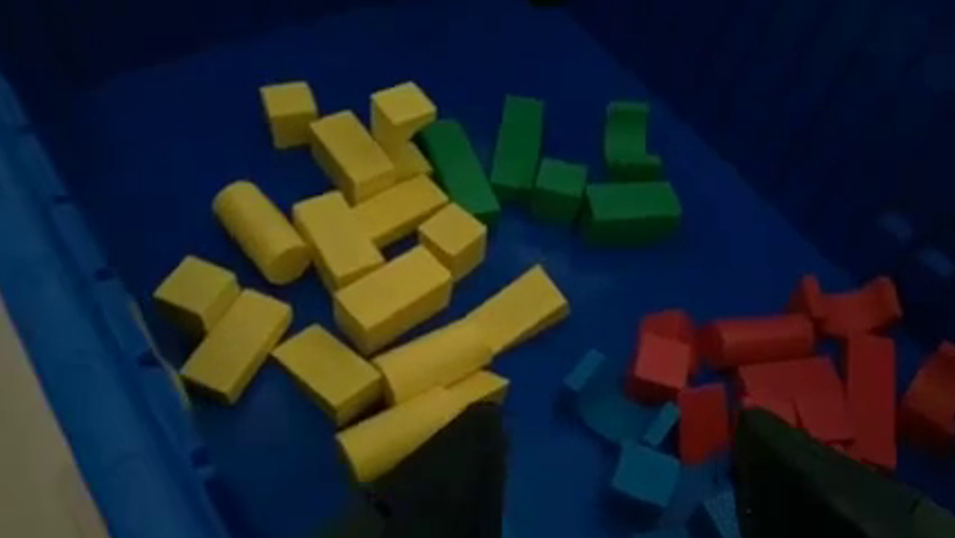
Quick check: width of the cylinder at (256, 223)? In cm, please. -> 3.0cm
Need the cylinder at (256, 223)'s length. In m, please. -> 0.070m
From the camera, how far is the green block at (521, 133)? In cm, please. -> 49.9cm
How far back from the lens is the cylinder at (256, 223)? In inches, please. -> 16.3in
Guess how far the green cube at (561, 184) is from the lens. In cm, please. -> 47.4cm
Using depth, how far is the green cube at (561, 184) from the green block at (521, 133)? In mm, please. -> 54mm
